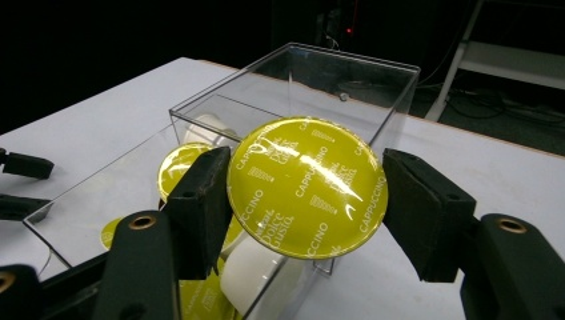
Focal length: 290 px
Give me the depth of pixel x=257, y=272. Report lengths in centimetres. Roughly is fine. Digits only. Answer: 15
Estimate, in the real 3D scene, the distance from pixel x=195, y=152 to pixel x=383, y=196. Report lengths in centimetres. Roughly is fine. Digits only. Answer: 16
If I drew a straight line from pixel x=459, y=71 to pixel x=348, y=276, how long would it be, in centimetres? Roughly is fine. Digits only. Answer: 220
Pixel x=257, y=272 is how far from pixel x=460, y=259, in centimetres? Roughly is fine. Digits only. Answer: 10
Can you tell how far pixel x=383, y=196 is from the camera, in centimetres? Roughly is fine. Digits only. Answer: 9
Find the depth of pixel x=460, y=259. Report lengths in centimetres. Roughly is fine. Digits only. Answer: 7
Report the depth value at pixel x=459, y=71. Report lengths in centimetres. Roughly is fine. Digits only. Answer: 196
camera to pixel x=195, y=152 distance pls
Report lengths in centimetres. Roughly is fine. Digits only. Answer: 21
